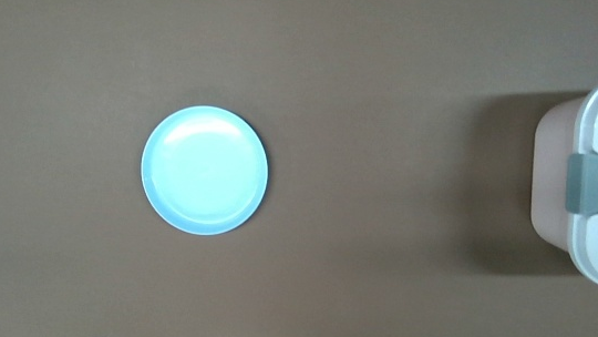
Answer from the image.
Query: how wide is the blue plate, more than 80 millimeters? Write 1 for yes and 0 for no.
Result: 1
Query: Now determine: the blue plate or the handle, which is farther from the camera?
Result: the blue plate
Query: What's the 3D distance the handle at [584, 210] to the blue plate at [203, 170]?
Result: 468 millimeters
